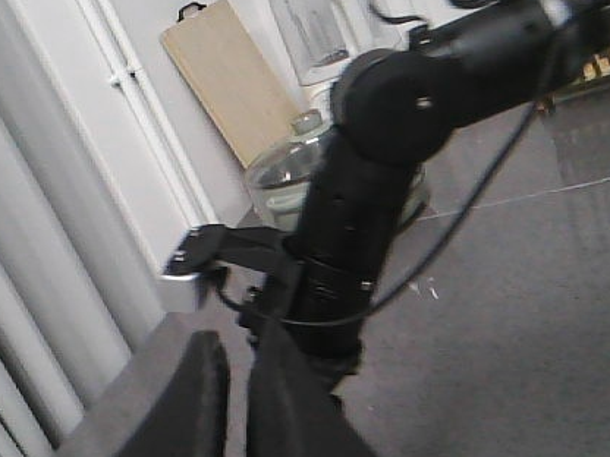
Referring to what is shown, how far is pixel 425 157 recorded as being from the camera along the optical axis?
382 millimetres

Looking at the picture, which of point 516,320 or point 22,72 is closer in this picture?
point 516,320

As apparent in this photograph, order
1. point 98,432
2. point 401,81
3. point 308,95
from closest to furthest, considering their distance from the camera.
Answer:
point 401,81 < point 98,432 < point 308,95

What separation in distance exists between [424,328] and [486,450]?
0.634 feet

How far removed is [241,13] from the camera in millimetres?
1398

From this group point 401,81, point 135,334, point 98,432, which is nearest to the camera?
point 401,81

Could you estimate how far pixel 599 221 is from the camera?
2.793 feet

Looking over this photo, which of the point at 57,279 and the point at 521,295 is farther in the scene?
the point at 57,279

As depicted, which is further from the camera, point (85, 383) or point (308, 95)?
point (308, 95)

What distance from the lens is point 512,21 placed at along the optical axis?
37.1 cm

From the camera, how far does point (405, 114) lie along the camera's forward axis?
370 millimetres

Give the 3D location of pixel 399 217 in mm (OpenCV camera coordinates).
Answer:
(52, -6, 408)

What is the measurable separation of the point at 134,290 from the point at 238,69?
0.482 metres

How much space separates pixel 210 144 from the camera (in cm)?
125.0

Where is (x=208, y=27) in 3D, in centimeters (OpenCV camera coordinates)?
(-17.3, -36.5, 128.0)

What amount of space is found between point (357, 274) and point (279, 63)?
3.622ft

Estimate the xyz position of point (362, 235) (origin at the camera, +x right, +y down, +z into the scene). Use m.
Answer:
(0.031, 0.003, 0.400)

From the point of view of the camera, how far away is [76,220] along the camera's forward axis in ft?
3.180

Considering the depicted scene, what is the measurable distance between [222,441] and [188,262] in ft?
1.085

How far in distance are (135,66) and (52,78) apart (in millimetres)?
155

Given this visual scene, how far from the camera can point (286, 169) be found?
0.998 metres

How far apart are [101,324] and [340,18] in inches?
26.87

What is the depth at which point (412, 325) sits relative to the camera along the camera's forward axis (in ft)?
2.649
